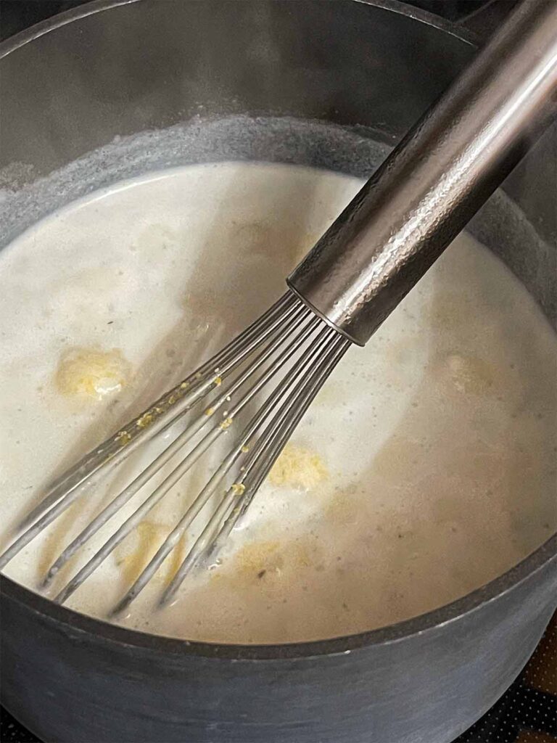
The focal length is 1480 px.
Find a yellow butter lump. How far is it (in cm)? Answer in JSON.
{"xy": [91, 372], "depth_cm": 49.8}
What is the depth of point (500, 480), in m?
0.489
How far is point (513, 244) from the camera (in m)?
0.537
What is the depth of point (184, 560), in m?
0.451
